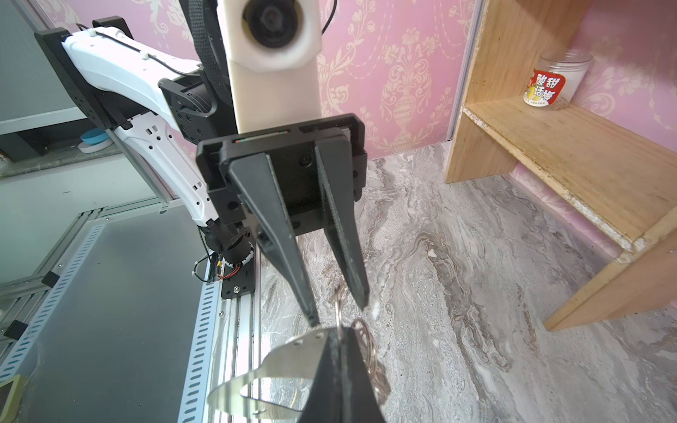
Quick sanity check: point <161, 98> more than 17 centimeters out from the camera? Reply YES or NO. Answer: YES
Point <227, 176> or point <591, 157>, farther from camera? Tell me briefly. Answer: Comparing point <227, 176> with point <591, 157>, the object at greater depth is point <591, 157>.
Guess how far point <288, 326> is from the lens. Answer in centimeters. Tell me briefly. Answer: The range from the camera to point <288, 326> is 46.1 centimeters.
How much distance separates the camera from point <182, 272> in centimeters? Tell me briefly. Answer: From the lens, point <182, 272> is about 57.4 centimeters away.
